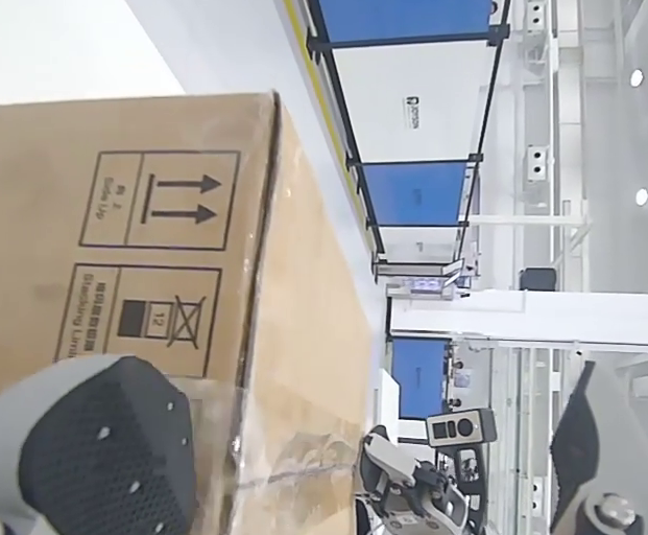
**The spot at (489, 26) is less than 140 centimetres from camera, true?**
no

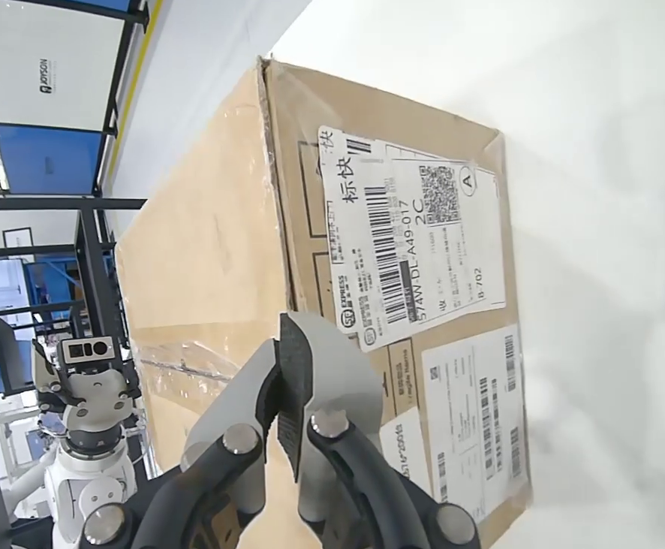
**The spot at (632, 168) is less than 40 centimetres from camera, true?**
yes

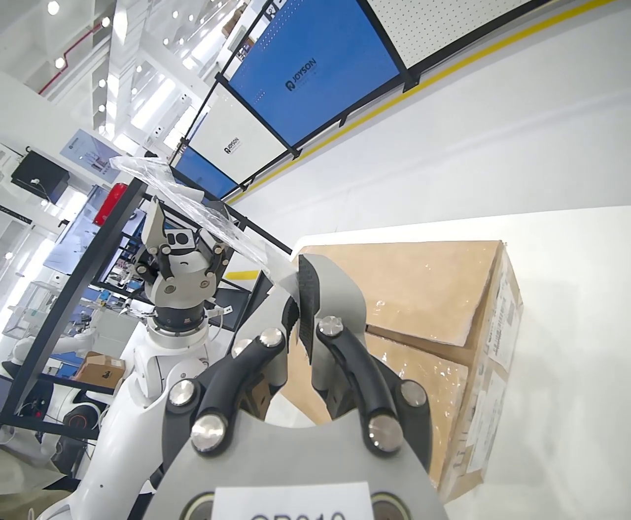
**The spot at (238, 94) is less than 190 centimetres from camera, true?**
no

